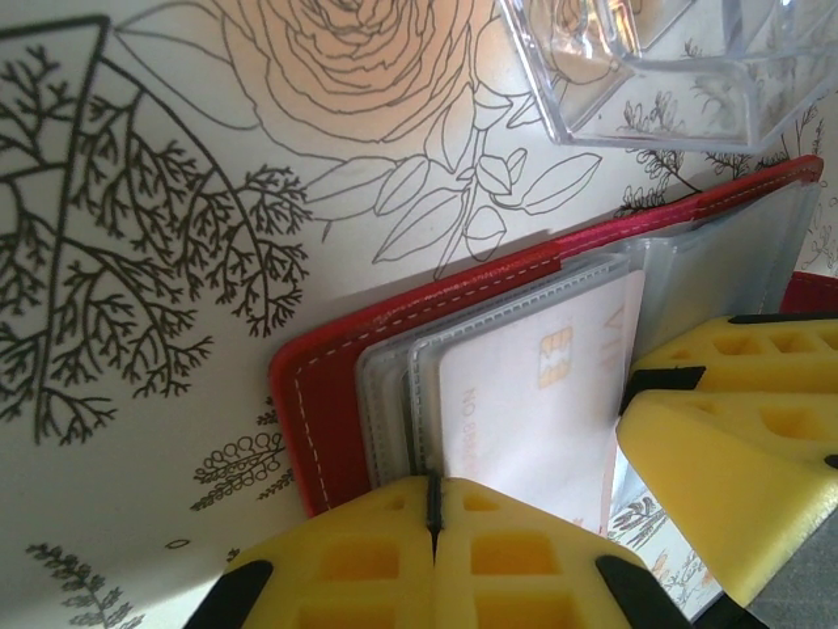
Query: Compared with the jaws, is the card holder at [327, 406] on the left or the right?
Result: Left.
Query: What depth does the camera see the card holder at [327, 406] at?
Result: 7.9 centimetres.
